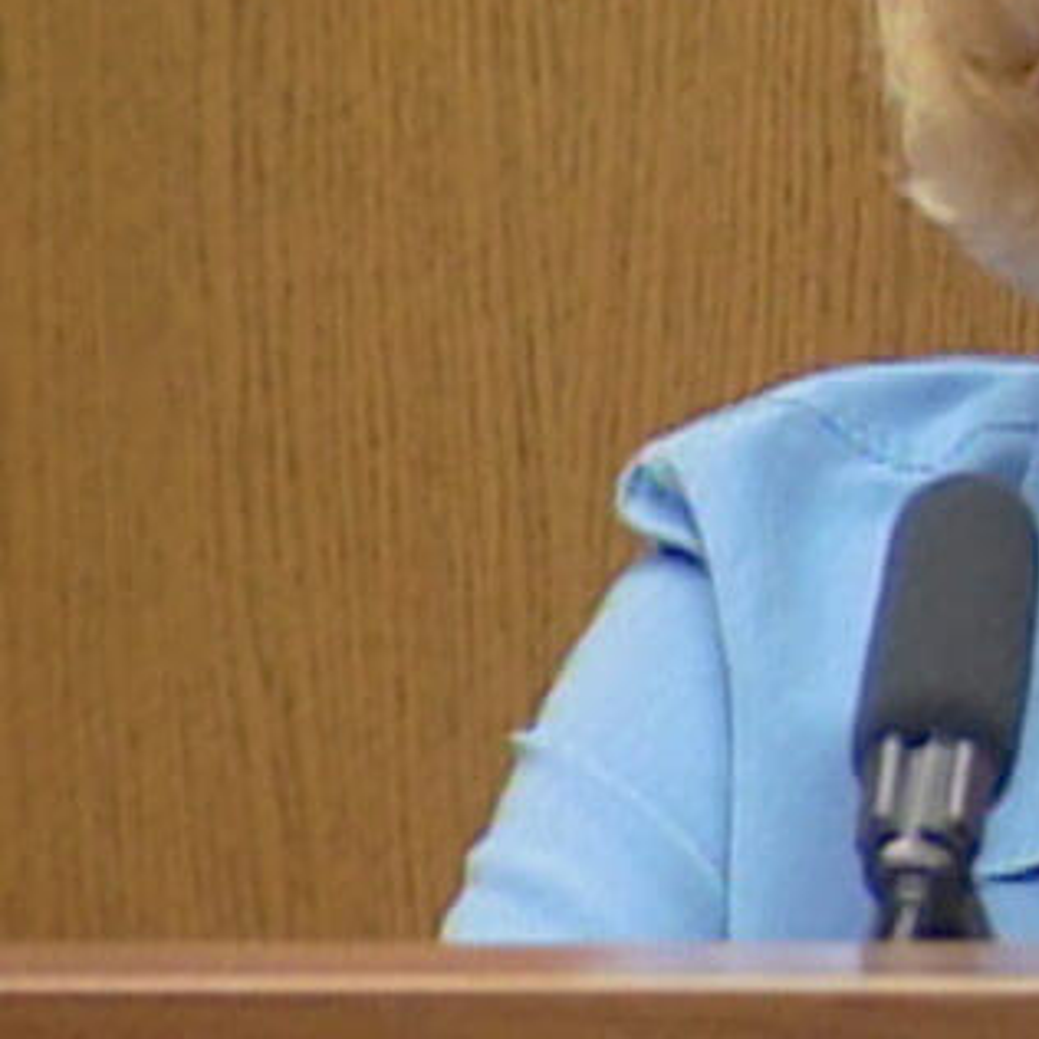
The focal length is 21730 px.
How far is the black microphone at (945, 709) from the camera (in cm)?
529.4
